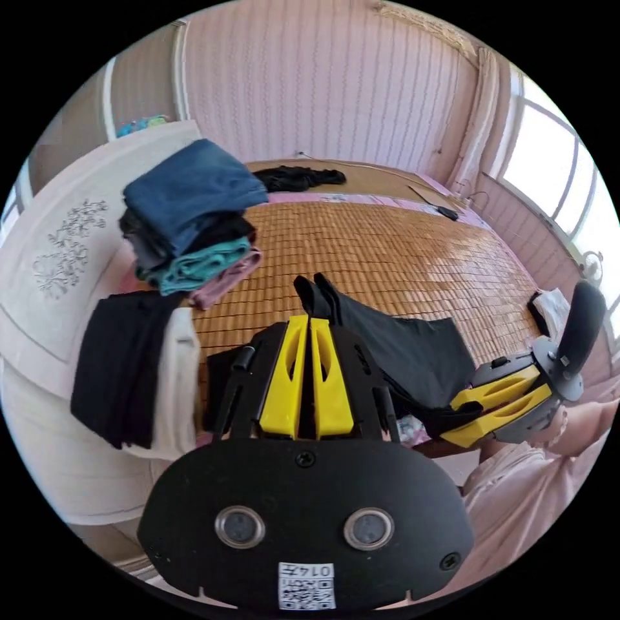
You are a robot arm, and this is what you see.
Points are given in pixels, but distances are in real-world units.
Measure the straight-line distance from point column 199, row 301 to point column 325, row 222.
It comes to 21.3 in.
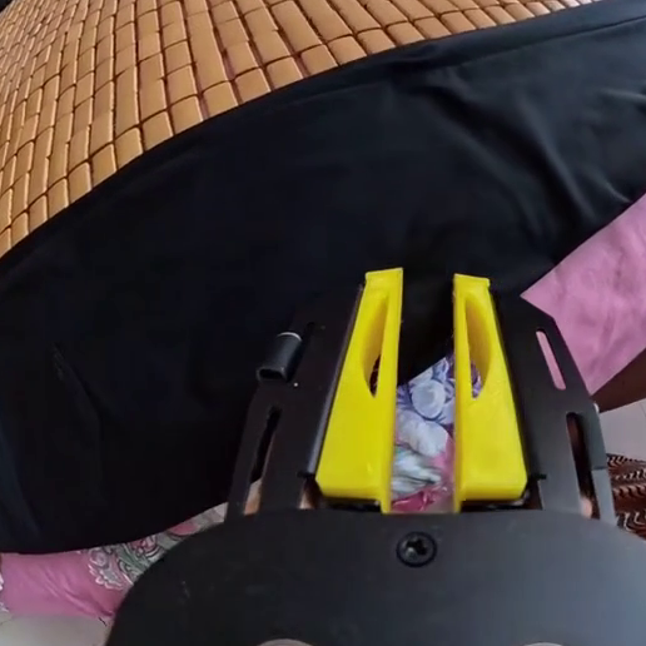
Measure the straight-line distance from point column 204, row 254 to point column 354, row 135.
It comes to 4.4 in.
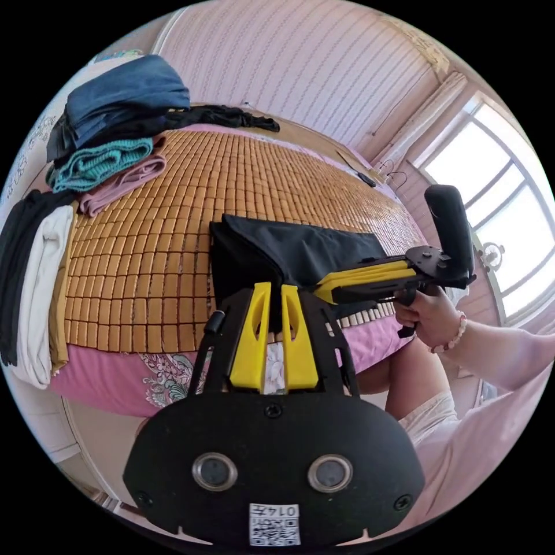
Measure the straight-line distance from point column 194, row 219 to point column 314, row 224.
It comes to 12.1 in.
